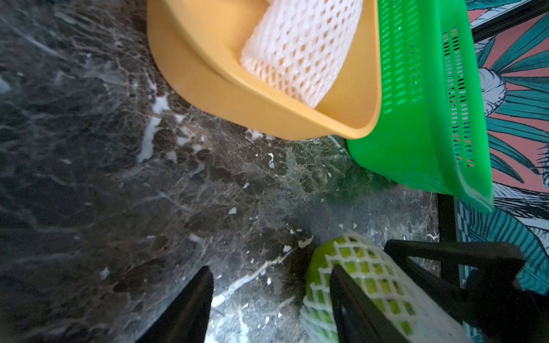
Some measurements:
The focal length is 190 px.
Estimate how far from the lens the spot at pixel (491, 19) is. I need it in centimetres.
50.5 cm
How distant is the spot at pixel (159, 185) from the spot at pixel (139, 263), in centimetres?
3.9 cm
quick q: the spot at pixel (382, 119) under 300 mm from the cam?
Yes
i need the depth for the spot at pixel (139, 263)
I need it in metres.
0.100 m
